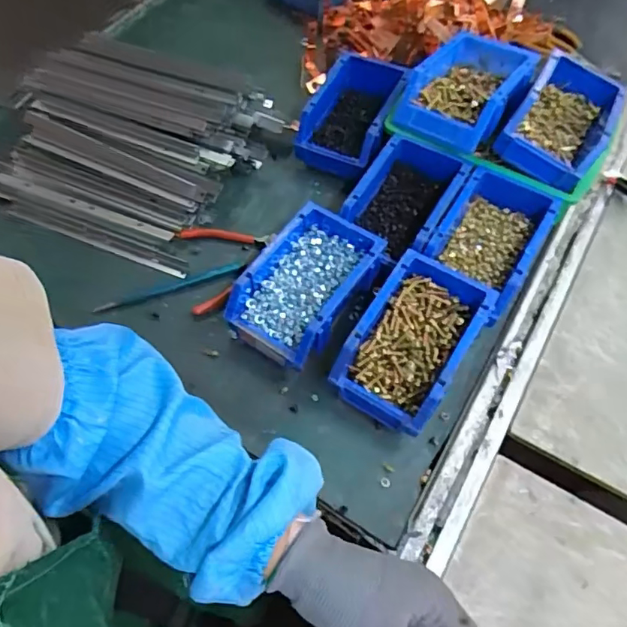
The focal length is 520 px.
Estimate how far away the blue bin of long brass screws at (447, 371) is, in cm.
52.5
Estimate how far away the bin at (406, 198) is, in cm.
60.3
